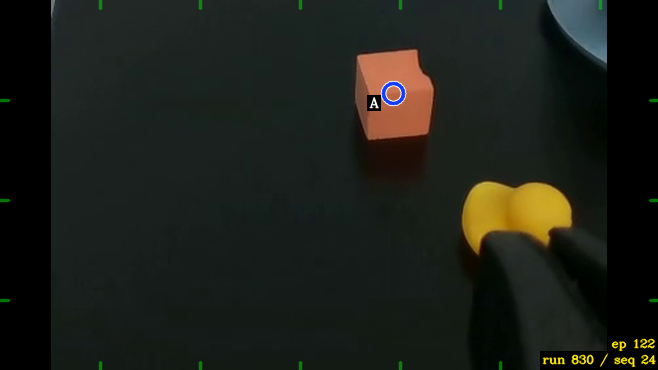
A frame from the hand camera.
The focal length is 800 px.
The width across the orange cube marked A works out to forty-eight millimetres.
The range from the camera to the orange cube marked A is four hundred sixty-eight millimetres.
